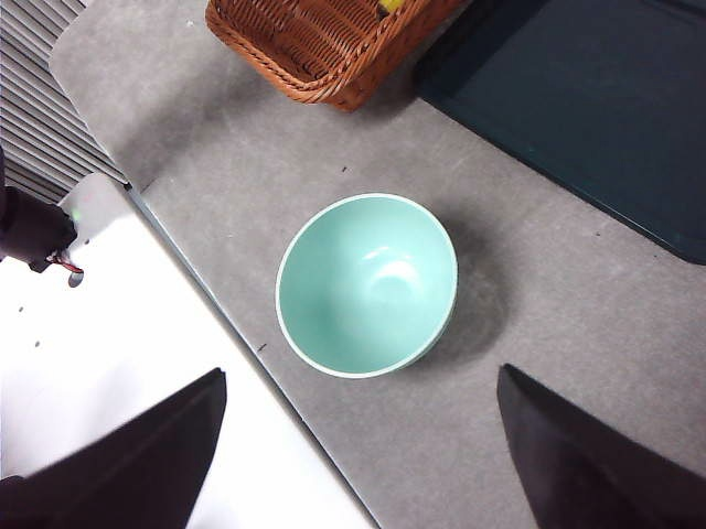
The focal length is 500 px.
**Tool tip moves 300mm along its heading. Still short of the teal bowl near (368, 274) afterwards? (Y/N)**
N.

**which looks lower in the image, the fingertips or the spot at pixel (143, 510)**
The spot at pixel (143, 510).

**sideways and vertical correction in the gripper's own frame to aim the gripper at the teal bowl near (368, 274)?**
5mm right / 68mm down.

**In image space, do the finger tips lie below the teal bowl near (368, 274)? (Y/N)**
Y.

